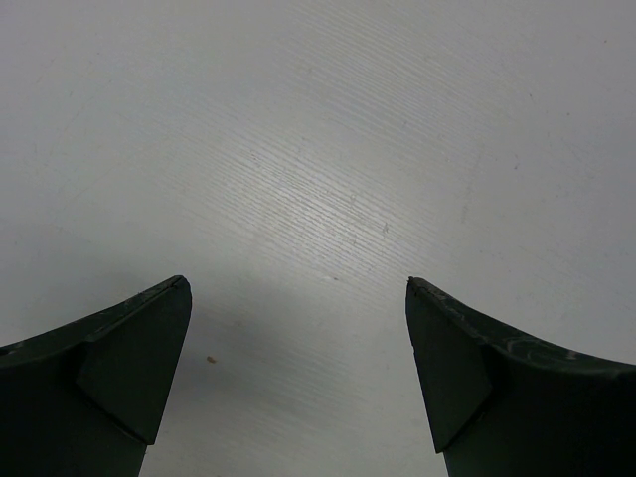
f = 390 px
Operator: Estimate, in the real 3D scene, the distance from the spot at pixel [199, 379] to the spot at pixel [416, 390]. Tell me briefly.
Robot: Estimated: 15.7 cm.
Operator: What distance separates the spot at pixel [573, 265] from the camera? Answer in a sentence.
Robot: It's roughly 31.3 cm from the lens.
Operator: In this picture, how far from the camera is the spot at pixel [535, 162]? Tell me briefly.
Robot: Roughly 30.9 cm from the viewpoint.
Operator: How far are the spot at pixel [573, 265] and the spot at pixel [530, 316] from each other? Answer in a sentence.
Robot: I get 5.7 cm.
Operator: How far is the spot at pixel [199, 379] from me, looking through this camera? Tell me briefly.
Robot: 26.1 cm, roughly.
